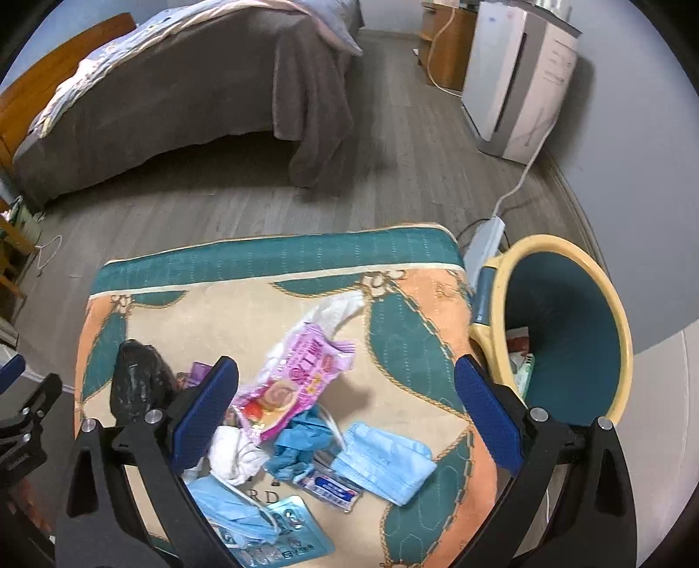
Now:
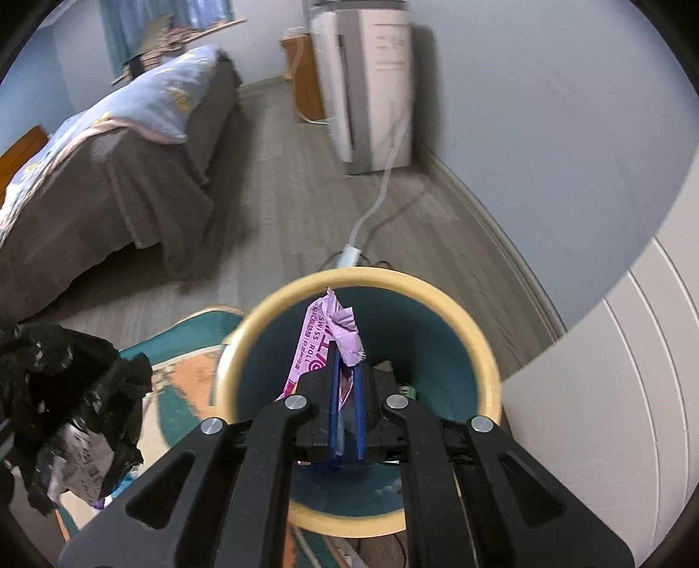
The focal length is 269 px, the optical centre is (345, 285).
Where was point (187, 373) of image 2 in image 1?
[421, 285]
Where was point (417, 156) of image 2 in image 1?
[540, 160]
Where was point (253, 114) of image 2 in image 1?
[372, 58]
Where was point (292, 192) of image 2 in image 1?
[428, 146]
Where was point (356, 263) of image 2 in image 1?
[502, 235]
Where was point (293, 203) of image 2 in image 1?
[431, 156]
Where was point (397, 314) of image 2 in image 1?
[576, 289]
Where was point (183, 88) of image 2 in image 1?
[343, 7]
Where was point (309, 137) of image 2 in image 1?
[439, 102]
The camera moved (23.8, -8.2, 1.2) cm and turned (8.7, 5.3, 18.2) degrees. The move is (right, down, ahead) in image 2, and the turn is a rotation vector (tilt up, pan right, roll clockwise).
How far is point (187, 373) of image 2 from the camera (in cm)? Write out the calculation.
In image 1: (421, 285)
Lens distortion: too large to triangulate
Estimated depth ≈ 25.8 cm
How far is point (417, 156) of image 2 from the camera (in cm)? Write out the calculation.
In image 1: (540, 160)
Lens distortion: too large to triangulate
Estimated depth ≈ 86.4 cm
